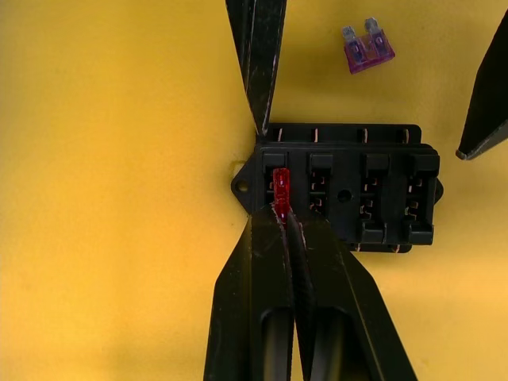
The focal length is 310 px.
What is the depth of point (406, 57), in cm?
13.0
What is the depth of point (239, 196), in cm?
11.8
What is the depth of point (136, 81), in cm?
11.9
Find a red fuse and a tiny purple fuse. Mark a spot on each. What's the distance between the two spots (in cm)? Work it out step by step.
Red fuse: pixel (281, 174), depth ≈ 10.9 cm
Tiny purple fuse: pixel (367, 51), depth ≈ 12.4 cm
Offset in the image plane ≈ 6.2 cm
Depth offset = 12.4 - 10.9 = 1.5 cm
Distance = √(offset in the image plane² + depth offset²) = √(6.2² + 1.5²) = 6.4 cm
